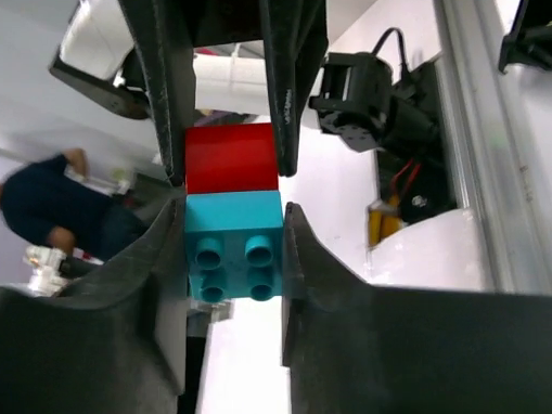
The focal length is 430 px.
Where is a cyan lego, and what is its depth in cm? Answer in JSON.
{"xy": [232, 238], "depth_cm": 13.0}
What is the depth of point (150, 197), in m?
2.948
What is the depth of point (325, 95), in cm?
42.4
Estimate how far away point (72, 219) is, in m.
2.188
